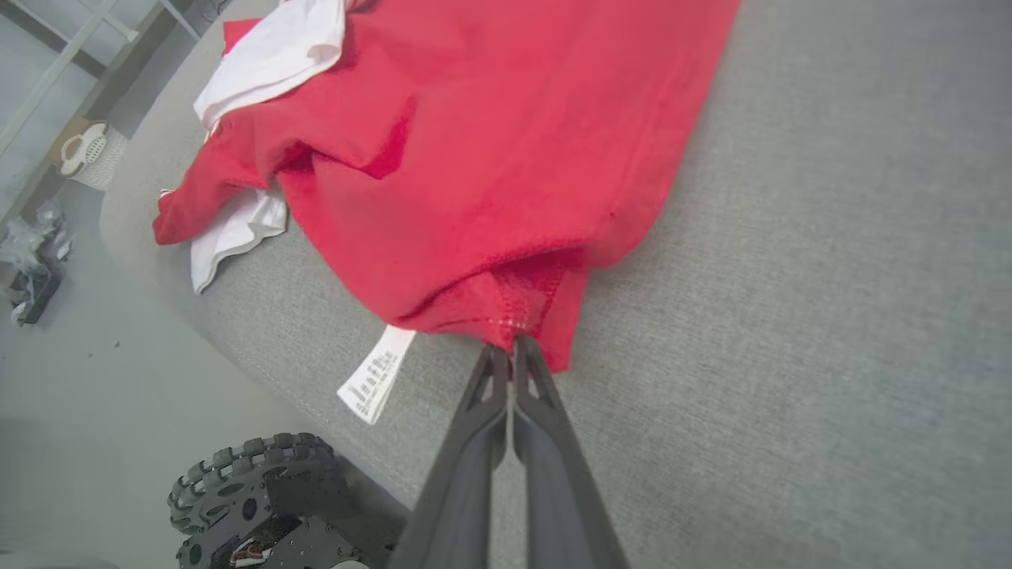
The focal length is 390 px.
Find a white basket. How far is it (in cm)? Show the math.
Pixel: (103, 155)
Endpoints: (87, 185), (117, 131)
Size in the image = sqrt((117 - 87)^2 + (185 - 131)^2) = 62 px
Real size ≈ 20.4 cm
Depth = focal length * real size / size in the image = 390 * 20.4 / 62 = 128.3 cm
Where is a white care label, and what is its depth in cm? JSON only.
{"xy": [364, 392], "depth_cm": 20.4}
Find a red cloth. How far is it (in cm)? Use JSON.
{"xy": [472, 155], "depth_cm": 18.1}
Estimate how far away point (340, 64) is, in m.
0.25
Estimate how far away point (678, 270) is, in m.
0.15
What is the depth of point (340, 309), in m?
0.22
